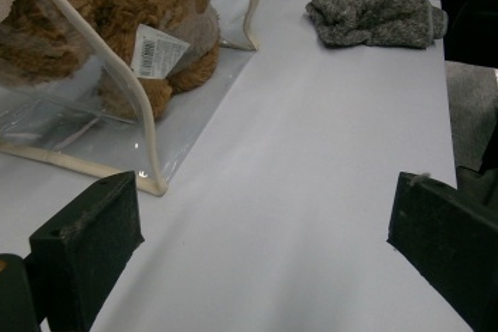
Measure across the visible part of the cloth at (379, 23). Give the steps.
Real size ~ 16.2 cm
Opposite edges: (313, 23), (445, 23)
Size in pixels = 445 - 313 = 132 px
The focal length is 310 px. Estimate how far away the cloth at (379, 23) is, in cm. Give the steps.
Distance from the camera = focal length * real size / size in pixels = 310 * 16.2 / 132 = 38.0 cm
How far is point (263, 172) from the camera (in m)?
0.260
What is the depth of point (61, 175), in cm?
26.0
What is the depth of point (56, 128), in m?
0.300
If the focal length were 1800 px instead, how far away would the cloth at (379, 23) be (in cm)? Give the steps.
Distance from the camera = focal length * real size / size in pixels = 1800 * 16.2 / 132 = 220.9 cm
